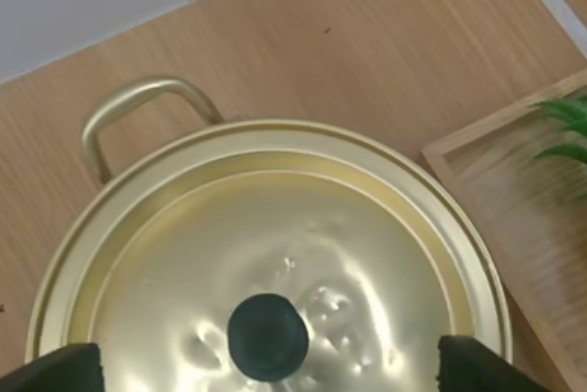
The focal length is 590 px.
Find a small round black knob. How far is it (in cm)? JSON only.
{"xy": [265, 326], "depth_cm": 18.5}
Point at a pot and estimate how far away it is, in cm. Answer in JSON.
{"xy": [270, 276], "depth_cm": 21.6}
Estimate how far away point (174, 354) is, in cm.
20.8
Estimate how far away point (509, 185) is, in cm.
30.2
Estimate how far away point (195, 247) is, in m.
0.222
